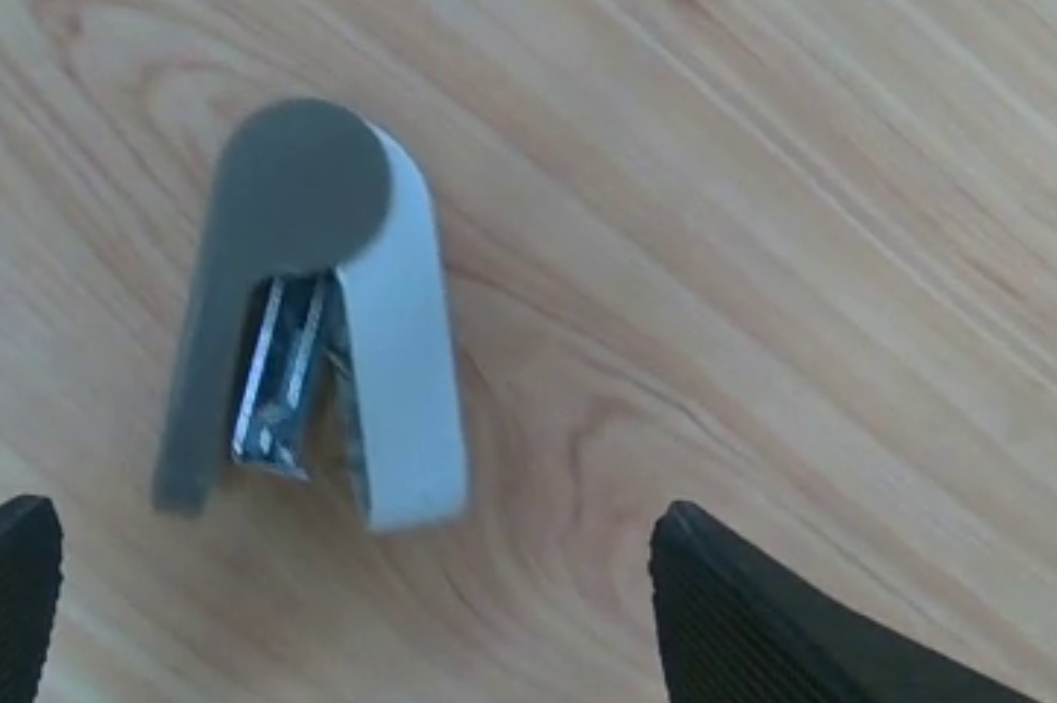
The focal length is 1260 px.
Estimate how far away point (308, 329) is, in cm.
19.3
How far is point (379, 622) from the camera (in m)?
0.218
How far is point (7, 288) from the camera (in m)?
0.207
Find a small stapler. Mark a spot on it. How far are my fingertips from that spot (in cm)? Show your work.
Where the fingertips would meet: at (351, 528), depth ≈ 14.9 cm
Small stapler: at (323, 282), depth ≈ 19.3 cm
Forward = object depth - fingertip depth = 19.3 - 14.9 = 4.4 cm
Right of the fingertips ≈ -0.6 cm
Down from the fingertips ≈ -3.2 cm
Straight-line distance = √(forward² + right² + down²) = √(4.4² + (-0.6)² + (-3.2)²) = 5.5 cm
